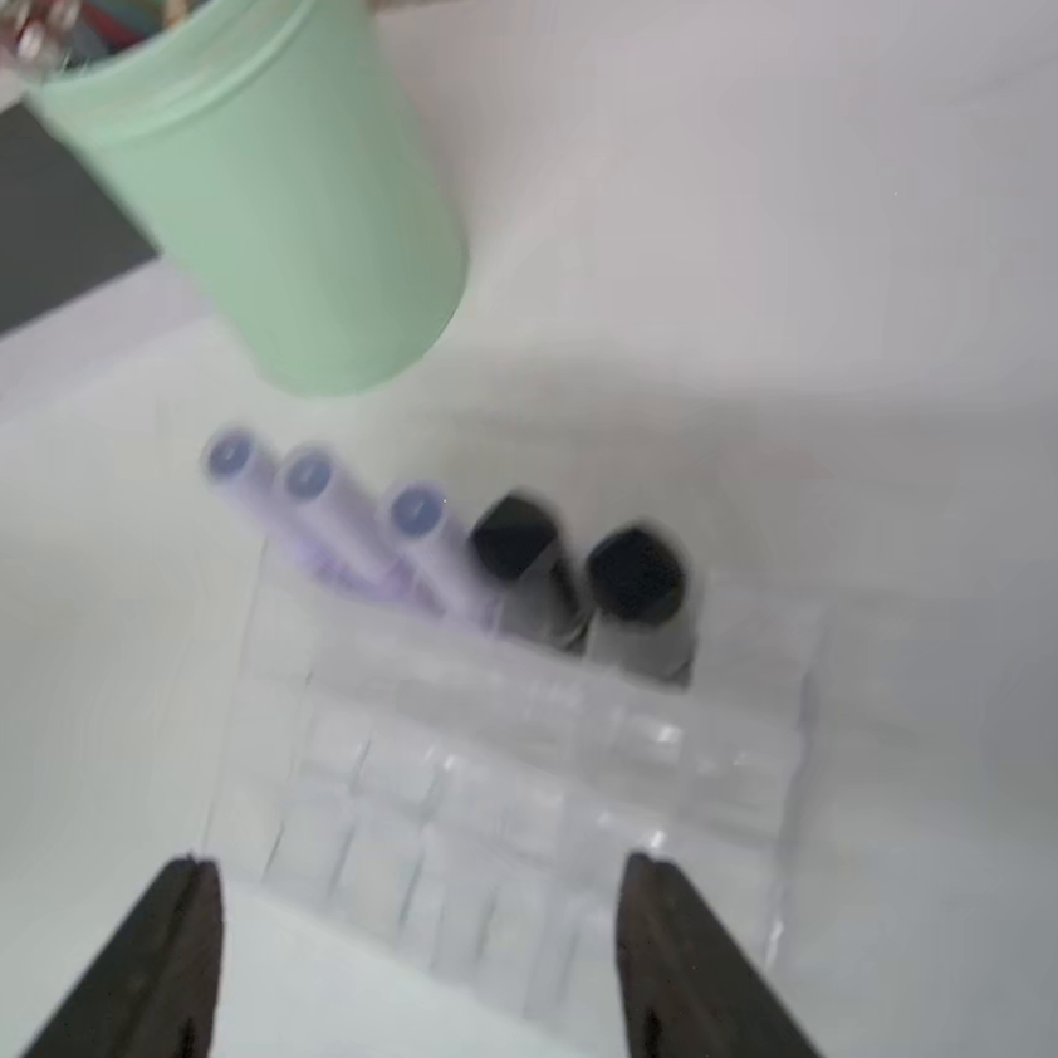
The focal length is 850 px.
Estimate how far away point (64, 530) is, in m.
0.366
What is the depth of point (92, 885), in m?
0.287
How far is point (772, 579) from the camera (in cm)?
25.7
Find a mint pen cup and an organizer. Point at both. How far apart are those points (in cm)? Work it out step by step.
Mint pen cup: at (240, 127), depth ≈ 24.1 cm
Organizer: at (450, 777), depth ≈ 26.1 cm
Offset in the image plane ≈ 19.0 cm
Depth offset = 26.1 - 24.1 = 2.0 cm
Distance = √(offset in the image plane² + depth offset²) = √(19.0² + 2.0²) = 19.1 cm
